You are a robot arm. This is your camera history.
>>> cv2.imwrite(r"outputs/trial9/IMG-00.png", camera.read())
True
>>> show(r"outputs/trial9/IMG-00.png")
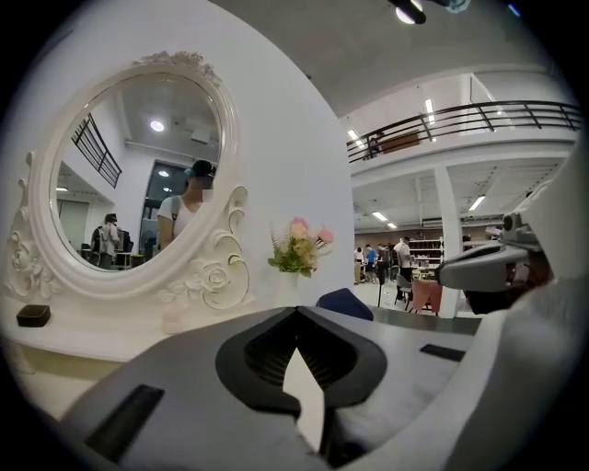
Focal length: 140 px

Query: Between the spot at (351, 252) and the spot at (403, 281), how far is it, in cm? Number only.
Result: 309.8
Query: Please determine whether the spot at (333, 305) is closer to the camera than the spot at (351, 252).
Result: yep
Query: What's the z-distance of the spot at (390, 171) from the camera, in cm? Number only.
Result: 223.5
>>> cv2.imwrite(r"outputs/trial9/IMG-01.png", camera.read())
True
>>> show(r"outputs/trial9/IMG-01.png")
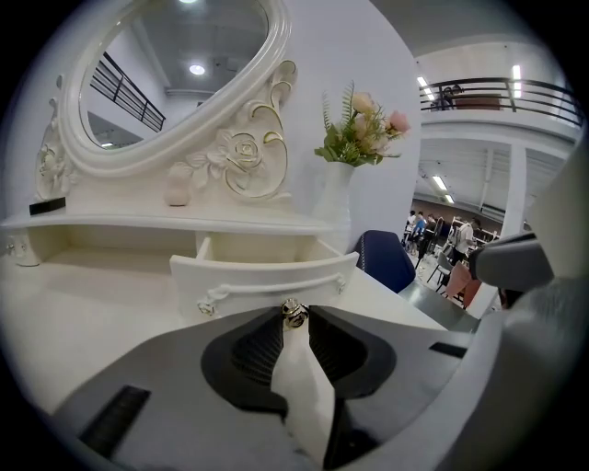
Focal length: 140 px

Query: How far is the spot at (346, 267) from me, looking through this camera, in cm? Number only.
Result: 13.3
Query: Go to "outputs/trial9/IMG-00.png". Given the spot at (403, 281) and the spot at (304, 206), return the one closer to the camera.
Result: spot at (304, 206)
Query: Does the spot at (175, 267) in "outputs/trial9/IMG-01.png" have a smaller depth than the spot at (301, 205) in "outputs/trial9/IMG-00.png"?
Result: yep
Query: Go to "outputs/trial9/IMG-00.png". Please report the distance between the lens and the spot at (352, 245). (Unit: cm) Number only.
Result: 84.6
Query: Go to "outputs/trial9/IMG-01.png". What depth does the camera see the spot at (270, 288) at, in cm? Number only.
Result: 10.4
